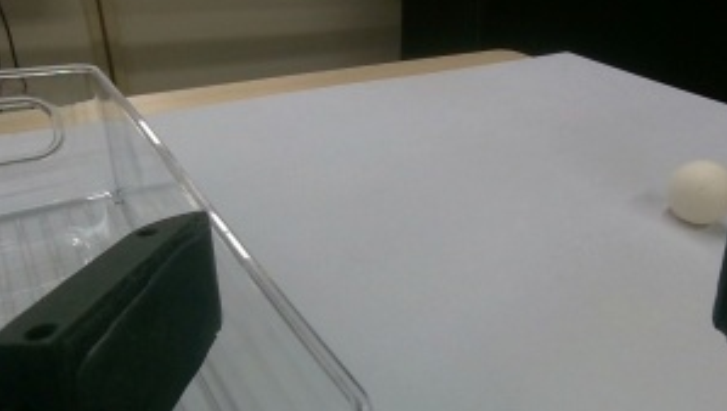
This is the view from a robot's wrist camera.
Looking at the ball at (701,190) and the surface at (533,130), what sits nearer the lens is the ball at (701,190).
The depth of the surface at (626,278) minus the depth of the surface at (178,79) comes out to -128 cm.
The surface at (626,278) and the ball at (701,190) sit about 8 cm from each other.
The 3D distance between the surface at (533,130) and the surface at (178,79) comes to 133 cm.
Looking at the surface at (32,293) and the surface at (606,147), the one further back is the surface at (606,147).
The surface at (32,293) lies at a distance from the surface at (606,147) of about 39 cm.
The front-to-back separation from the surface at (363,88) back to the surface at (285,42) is 119 cm.
